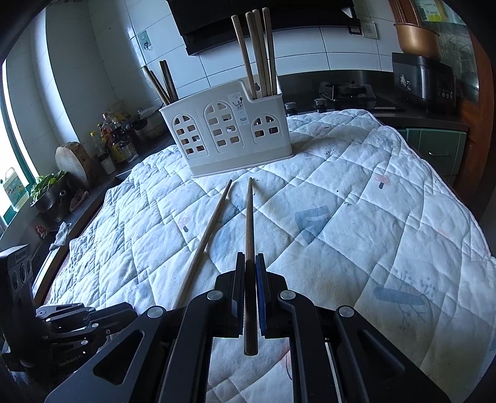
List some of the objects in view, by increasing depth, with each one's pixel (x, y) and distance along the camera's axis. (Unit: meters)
- white plastic utensil holder: [219, 129]; 0.276 m
- black gas stove: [329, 96]; 0.630 m

